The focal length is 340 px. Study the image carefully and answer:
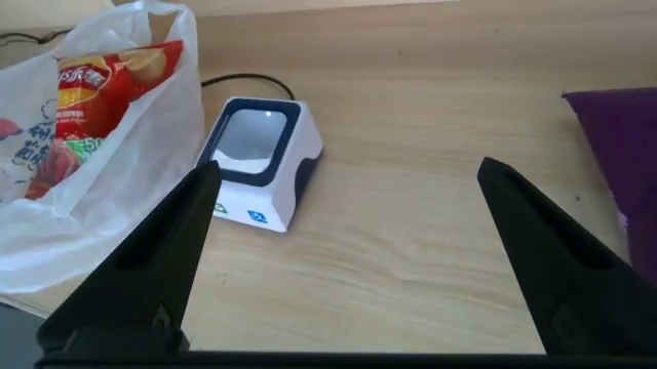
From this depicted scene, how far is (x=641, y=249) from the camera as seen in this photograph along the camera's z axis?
0.733 feet

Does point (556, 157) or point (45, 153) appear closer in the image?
point (556, 157)

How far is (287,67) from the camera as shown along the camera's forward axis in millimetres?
467

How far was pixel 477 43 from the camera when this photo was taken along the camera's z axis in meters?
0.412

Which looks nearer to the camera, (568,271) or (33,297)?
(568,271)

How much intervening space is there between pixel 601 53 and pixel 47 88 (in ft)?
2.186

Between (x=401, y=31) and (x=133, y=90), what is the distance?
13.68 inches

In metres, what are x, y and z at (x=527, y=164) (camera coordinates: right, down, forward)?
(0.188, -0.017, 0.310)

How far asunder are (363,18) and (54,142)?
1.359 feet

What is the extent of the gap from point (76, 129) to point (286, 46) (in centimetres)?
29.3

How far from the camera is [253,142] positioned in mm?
310

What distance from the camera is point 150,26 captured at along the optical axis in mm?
424

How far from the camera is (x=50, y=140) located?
0.452 m

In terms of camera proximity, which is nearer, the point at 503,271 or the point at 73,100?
the point at 503,271

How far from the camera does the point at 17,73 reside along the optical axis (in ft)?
1.319

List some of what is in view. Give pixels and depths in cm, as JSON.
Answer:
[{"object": "bag", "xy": [123, 195], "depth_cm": 30.2}, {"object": "scanner", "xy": [257, 153], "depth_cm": 30.3}, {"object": "purple packet", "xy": [616, 144], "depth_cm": 25.5}]

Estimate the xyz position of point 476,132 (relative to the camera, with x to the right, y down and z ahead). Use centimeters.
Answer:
(15.4, -5.1, 34.0)

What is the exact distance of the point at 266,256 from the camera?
31.1 centimetres
